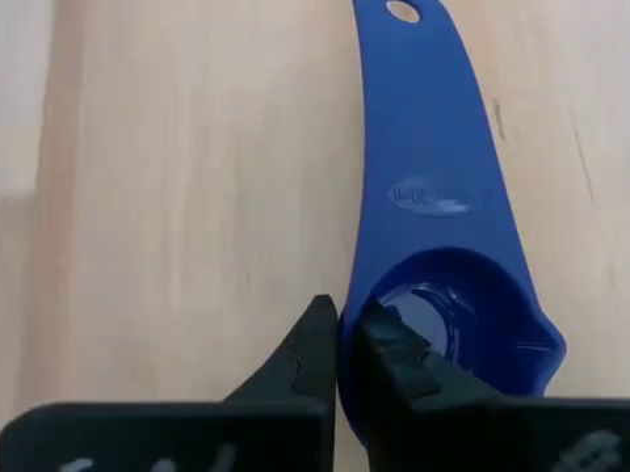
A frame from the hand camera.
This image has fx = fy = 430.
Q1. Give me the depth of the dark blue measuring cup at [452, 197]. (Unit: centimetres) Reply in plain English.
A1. The distance from the camera to the dark blue measuring cup at [452, 197] is 10.5 cm.

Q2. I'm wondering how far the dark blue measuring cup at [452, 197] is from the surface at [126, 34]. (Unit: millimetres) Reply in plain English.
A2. A string stretched from the surface at [126, 34] to the dark blue measuring cup at [452, 197] would measure 130 mm.

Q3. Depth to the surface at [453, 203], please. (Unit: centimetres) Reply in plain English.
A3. The surface at [453, 203] appears at a camera distance of 10.4 cm.

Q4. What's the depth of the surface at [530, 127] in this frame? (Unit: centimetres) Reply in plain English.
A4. The estimated depth of the surface at [530, 127] from the camera is 13.0 cm.

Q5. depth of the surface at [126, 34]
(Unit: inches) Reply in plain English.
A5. Along the camera's viewing axis, the surface at [126, 34] is 6.0 in out.

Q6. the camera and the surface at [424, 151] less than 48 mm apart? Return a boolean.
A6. False

